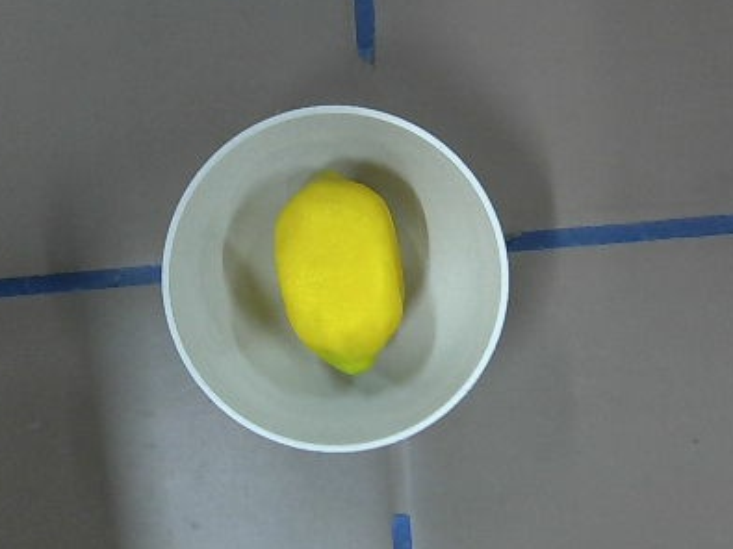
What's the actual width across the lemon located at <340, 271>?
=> 5.6 centimetres
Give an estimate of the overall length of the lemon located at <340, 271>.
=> 9.7 centimetres
